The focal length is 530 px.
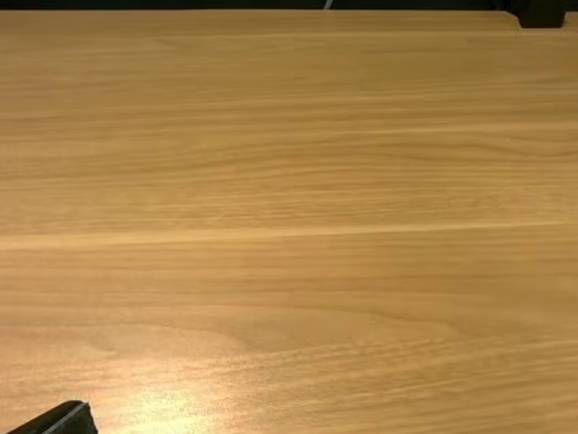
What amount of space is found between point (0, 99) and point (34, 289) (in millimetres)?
222

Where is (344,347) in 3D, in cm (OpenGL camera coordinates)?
(2.7, -6.3, -24.9)

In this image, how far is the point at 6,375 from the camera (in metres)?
0.246

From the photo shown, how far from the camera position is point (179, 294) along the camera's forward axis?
279 millimetres

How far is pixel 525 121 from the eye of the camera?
1.318 feet

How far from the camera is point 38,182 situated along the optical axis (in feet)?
1.168

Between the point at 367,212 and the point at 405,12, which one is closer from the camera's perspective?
the point at 367,212

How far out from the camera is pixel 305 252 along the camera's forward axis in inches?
11.79

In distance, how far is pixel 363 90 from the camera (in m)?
0.444

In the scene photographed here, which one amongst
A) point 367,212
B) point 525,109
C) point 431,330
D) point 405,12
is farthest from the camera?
point 405,12

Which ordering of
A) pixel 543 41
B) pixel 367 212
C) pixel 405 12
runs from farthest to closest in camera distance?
1. pixel 405 12
2. pixel 543 41
3. pixel 367 212

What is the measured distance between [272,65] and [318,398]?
329 millimetres

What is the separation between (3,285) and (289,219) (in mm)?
156

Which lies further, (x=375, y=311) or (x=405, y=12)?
(x=405, y=12)

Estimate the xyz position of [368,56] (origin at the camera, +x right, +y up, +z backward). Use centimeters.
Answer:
(7.4, 14.8, -49.2)

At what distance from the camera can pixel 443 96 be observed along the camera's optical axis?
1.417 feet

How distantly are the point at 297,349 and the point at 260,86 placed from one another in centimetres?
26.5

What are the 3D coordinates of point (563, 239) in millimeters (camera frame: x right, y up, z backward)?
(164, -13, -300)

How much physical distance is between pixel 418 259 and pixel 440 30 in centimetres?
33.7

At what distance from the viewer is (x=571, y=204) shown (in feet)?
1.066

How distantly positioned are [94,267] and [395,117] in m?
0.243

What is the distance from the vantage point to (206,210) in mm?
329
